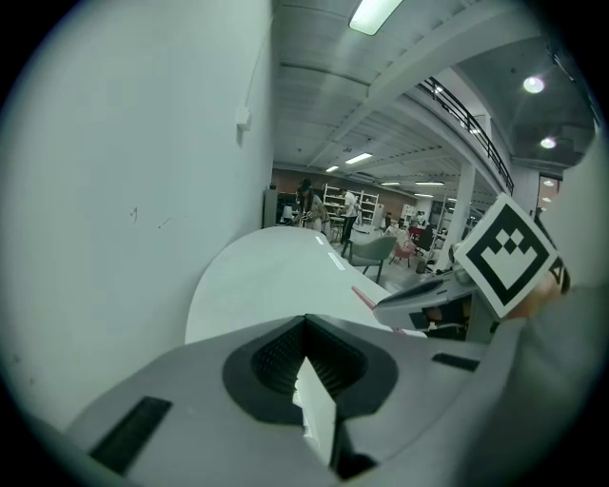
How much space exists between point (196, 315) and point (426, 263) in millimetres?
4496

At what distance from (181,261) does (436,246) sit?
5670 mm

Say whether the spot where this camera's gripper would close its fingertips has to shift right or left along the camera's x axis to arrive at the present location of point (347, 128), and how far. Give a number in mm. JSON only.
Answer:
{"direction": "right", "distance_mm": 842}

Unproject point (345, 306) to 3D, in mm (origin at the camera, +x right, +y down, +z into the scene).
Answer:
(116, 162, 358)

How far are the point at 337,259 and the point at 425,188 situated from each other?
19.500ft

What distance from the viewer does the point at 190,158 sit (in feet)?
0.900

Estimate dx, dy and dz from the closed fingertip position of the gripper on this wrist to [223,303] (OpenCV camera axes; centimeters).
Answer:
(-19.3, 8.3, 19.1)

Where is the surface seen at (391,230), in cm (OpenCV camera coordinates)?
(243.5, -41.4, 356.2)

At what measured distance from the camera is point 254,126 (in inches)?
29.54

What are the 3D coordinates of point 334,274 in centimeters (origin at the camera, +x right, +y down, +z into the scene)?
(11.8, 10.5, 51.7)

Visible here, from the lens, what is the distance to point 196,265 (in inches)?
14.55

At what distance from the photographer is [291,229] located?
3.505 feet

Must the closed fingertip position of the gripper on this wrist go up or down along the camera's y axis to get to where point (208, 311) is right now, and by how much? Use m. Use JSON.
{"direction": "down", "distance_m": 0.092}

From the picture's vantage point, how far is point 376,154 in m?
3.544

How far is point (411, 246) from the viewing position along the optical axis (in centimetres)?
327.9

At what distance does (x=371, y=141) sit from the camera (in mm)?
2806

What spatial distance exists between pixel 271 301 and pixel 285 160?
200.35 inches

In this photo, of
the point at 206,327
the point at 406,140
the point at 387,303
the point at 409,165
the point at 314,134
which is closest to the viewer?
the point at 387,303

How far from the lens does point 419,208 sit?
14.400ft

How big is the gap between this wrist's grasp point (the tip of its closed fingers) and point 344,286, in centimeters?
37.1

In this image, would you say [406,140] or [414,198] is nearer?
[406,140]

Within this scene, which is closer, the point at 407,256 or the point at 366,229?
the point at 407,256

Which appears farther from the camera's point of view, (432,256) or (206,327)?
(432,256)

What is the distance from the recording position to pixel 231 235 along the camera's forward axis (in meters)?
0.682

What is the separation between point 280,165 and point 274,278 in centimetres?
511.7

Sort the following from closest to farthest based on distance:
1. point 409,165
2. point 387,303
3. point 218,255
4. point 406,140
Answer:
point 387,303 < point 218,255 < point 406,140 < point 409,165

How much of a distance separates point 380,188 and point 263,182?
14.814 ft
